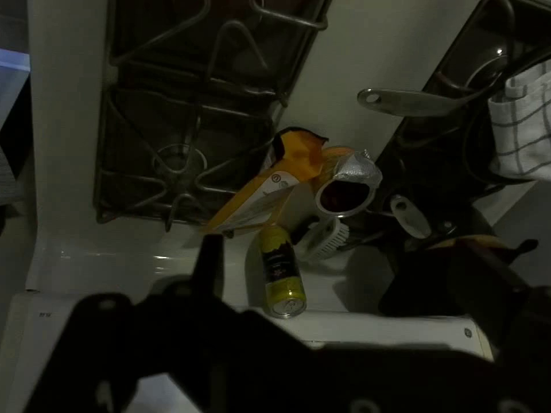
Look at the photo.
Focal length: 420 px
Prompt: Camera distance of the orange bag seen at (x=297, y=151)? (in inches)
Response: 20.6

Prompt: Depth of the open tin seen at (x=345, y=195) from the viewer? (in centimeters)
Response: 60.5

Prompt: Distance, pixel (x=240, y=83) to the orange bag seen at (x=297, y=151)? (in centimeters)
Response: 10.7

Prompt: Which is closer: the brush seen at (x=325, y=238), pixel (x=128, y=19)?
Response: pixel (x=128, y=19)

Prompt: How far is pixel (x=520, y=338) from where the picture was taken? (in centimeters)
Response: 9.3

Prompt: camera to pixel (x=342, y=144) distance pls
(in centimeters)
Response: 59.0

